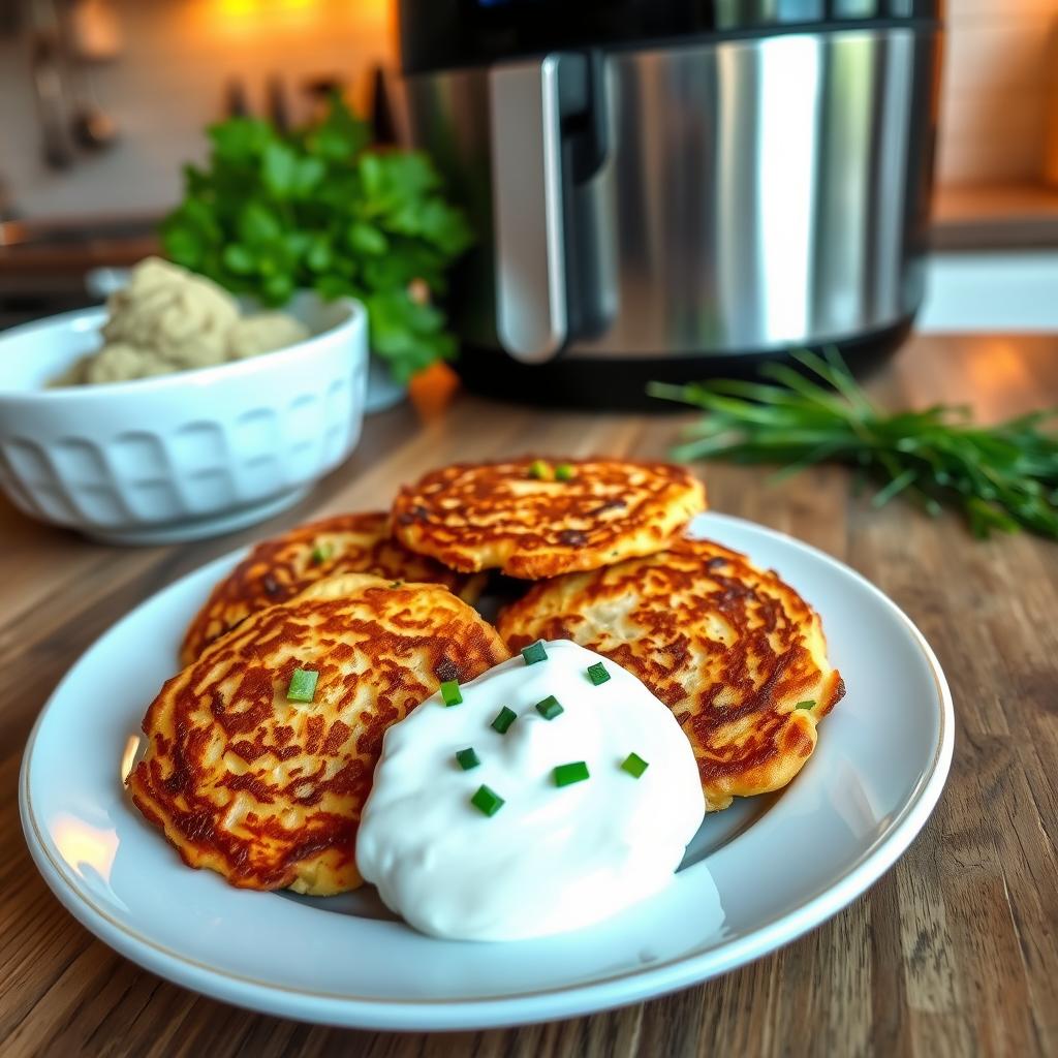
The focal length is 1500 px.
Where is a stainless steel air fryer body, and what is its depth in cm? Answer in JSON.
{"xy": [686, 203], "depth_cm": 69.2}
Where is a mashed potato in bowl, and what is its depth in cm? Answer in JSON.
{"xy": [176, 329], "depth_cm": 61.7}
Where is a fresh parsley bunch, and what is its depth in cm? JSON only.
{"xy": [324, 227], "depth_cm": 76.2}
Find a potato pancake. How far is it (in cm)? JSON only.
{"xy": [287, 745], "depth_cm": 43.3}
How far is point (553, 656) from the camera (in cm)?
43.2
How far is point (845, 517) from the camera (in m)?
0.631
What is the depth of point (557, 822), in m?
0.394
